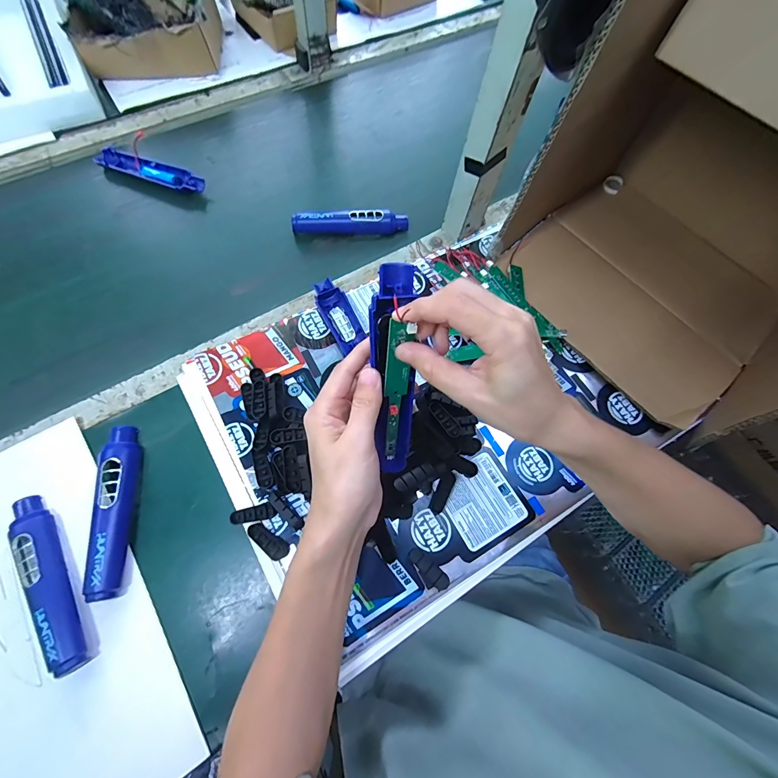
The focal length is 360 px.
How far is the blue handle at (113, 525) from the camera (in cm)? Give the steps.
Opposite edges: (124, 426), (104, 600)
Physical size ~ 18.3 cm
Size in pixels = sqrt((124 - 104)**2 + (600 - 426)**2) = 175 px
Distance from the camera = focal length * physical size / size in pixels = 360 * 18.3 / 175 = 37.6 cm
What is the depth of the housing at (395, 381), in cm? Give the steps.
Opposite edges: (407, 263), (383, 473)
Physical size ~ 17.0 cm
Size in pixels = sqrt((407 - 383)**2 + (473 - 263)**2) = 211 px
Distance from the camera = focal length * physical size / size in pixels = 360 * 17.0 / 211 = 29.0 cm
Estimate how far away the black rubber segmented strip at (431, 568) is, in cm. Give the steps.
Opposite edges: (410, 552), (445, 589)
Physical size ~ 5.3 cm
Size in pixels = sqrt((445 - 410)**2 + (589 - 552)**2) = 51 px
Distance from the camera = focal length * physical size / size in pixels = 360 * 5.3 / 51 = 37.4 cm
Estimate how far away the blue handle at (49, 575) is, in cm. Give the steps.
Opposite edges: (21, 498), (67, 674)
Physical size ~ 17.6 cm
Size in pixels = sqrt((67 - 21)**2 + (674 - 498)**2) = 182 px
Distance from the camera = focal length * physical size / size in pixels = 360 * 17.6 / 182 = 34.8 cm
